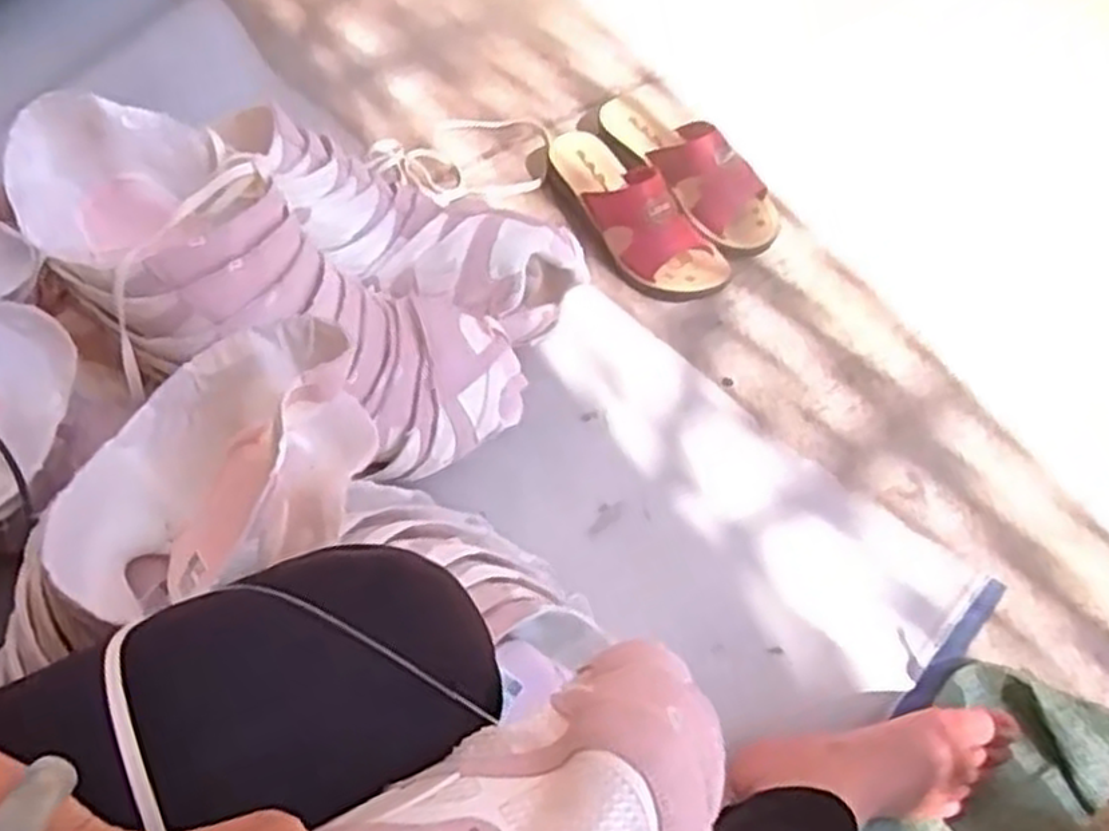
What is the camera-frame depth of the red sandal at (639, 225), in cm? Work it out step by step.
Edges: (566, 132), (698, 298)
Physical size across the line of sight ≈ 20.8 cm
Size in pixels = √((698 − 566)² + (298 − 132)²) = 212 px
Focal length ≈ 950 px
Depth = focal length × physical size ÷ size in pixels = 950 × 20.8 ÷ 212 = 93.2 cm
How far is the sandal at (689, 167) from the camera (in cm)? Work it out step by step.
Edges: (613, 97), (769, 246)
Physical size across the line of sight ≈ 22.0 cm
Size in pixels = √((769 − 613)² + (246 − 97)²) = 216 px
Depth = focal length × physical size ÷ size in pixels = 950 × 22.0 ÷ 216 = 96.8 cm
